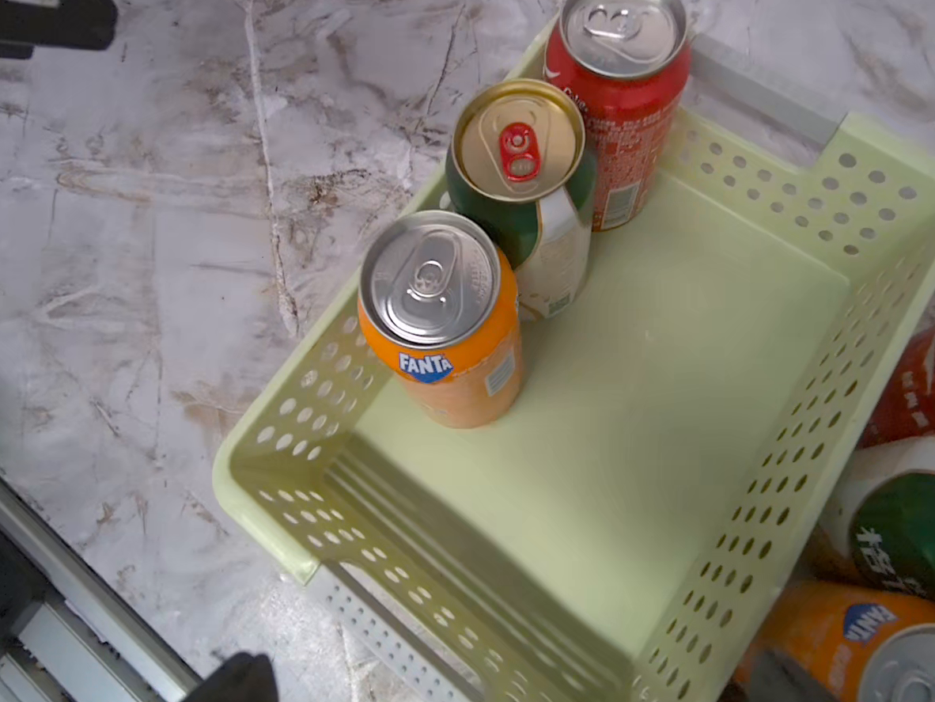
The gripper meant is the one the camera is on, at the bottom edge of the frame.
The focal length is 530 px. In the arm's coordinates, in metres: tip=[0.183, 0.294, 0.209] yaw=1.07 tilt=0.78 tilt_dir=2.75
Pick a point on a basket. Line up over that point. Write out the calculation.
Basket: at (556, 557)
Spot straight below the gripper: (552, 600)
Offset right in the image ≈ 0.002 m
Offset up in the image ≈ 0.019 m
Image right, in the arm's axes = (cos(yaw), sin(yaw)) = (cos(1.07), sin(1.07)) = (0.480, 0.877)
Image up, in the arm's axes = (-sin(yaw), cos(yaw)) = (-0.877, 0.480)
Move = offset right × image right + offset up × image up = 0.002 × (0.480, 0.877) + 0.019 × (-0.877, 0.480) = (-0.016, 0.011) m
New position = tip + move = (0.183, 0.294) + (-0.016, 0.011) = (0.167, 0.305) m
Length of the move = √((-0.016)² + 0.011²) = 0.019 m
Lined up before moving (within 0.02 m)? 0.019 < 0.02, so yes
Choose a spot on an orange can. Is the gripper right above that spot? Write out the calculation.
Orange can: at (435, 276)
Spot straight below the gripper: (552, 600)
Offset right in the image ≈ -0.039 m
Offset up in the image ≈ 0.114 m
Image right, in the arm's axes = (cos(yaw), sin(yaw)) = (cos(1.07), sin(1.07)) = (0.480, 0.877)
Image up, in the arm's axes = (-sin(yaw), cos(yaw)) = (-0.877, 0.480)
Move = offset right × image right + offset up × image up = -0.039 × (0.480, 0.877) + 0.114 × (-0.877, 0.480) = (-0.119, 0.021) m
New position = tip + move = (0.183, 0.294) + (-0.119, 0.021) = (0.064, 0.315) m
Length of the move = √((-0.119)² + 0.021²) = 0.121 m
Lined up (within 0.02 m)? 0.121 ≥ 0.02, so no
